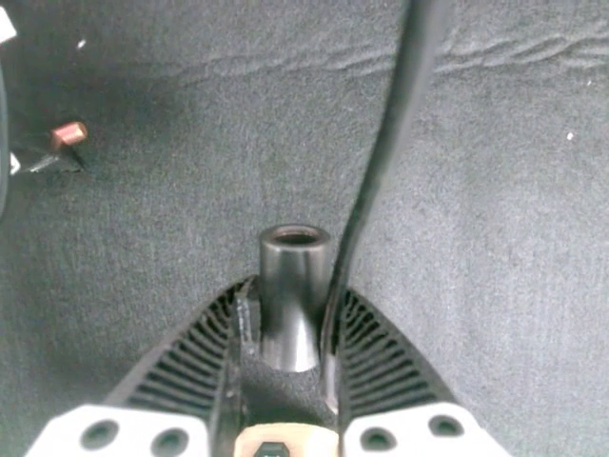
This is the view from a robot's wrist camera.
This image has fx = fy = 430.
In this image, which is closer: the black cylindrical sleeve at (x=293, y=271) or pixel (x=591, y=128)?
black cylindrical sleeve at (x=293, y=271)
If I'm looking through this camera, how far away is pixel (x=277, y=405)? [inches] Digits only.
10.6
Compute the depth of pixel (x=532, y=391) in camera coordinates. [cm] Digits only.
26.3
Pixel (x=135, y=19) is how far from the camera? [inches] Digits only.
9.0
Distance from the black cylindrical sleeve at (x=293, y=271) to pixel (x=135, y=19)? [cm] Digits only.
18.7
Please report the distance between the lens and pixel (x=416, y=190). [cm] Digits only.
24.1
